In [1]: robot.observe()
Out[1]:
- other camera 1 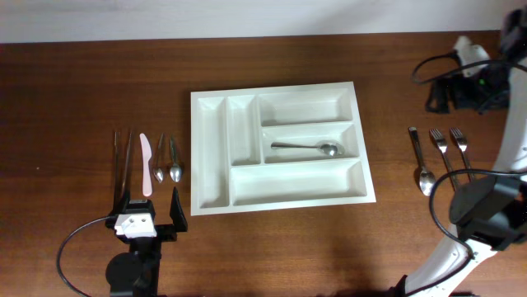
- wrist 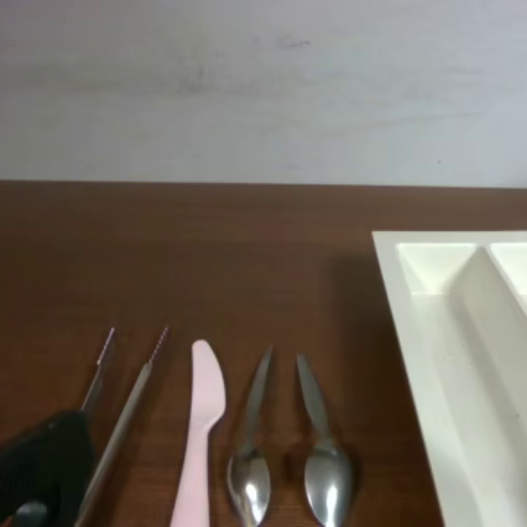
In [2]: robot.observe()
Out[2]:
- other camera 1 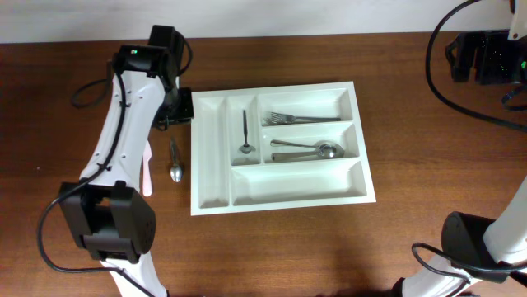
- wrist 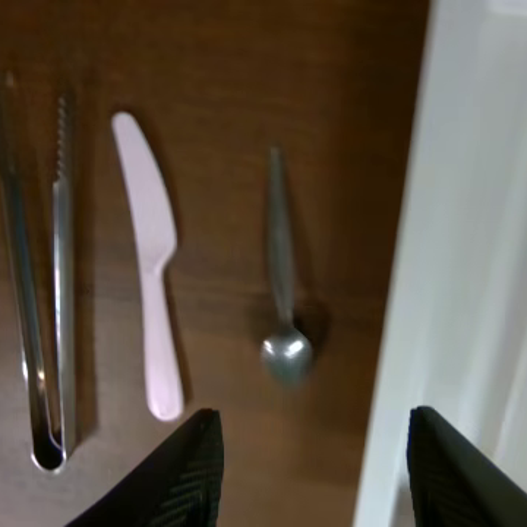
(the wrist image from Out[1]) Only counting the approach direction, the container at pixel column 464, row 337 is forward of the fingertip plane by 239 millimetres.
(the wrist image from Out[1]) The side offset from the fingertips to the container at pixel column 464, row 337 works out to 114 millimetres to the right.
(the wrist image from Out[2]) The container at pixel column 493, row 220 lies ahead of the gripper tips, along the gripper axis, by 151 millimetres.
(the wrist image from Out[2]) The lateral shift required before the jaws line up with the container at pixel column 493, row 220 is 87 millimetres to the right.
